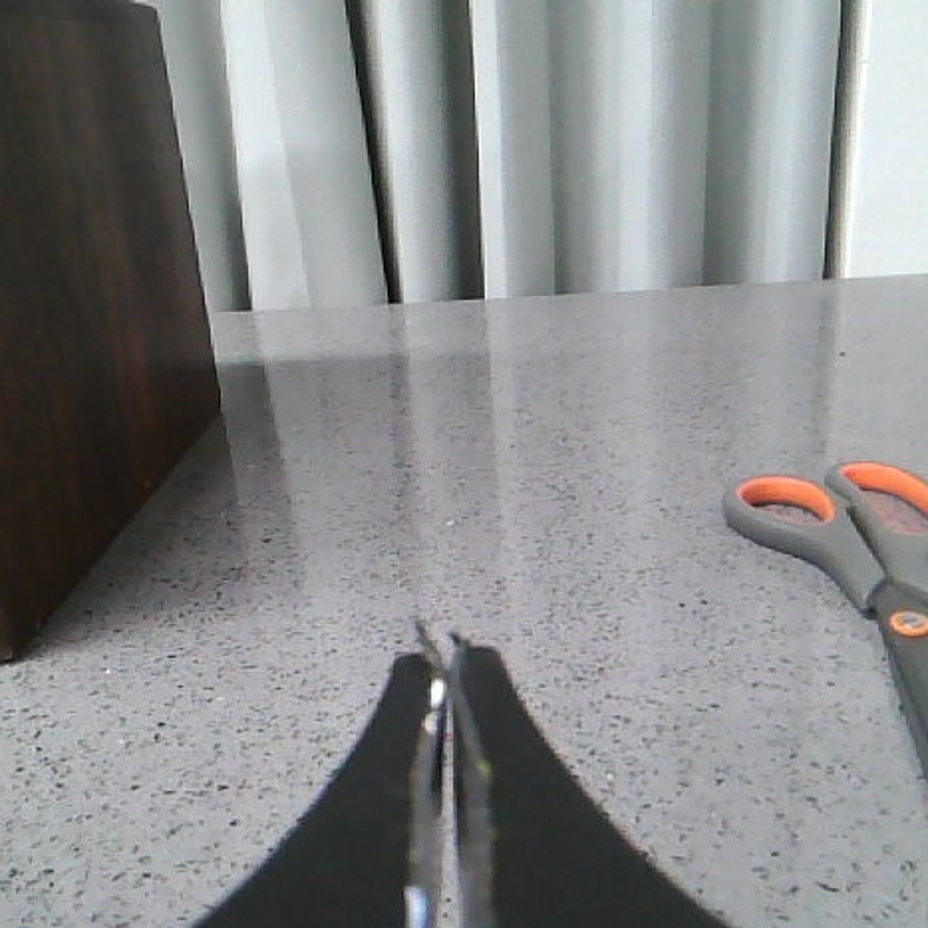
how far in front of the tool tip is the scissors near column 885, row 581, along the approach
Answer in a sentence.
Counting only the direction the gripper points, the scissors near column 885, row 581 is ahead of the jaw tips by 17 centimetres.

Is the scissors near column 885, row 581 leftward or rightward of the gripper? Answer in a sentence.
Horizontally, the scissors near column 885, row 581 is offset from the gripper to the right.

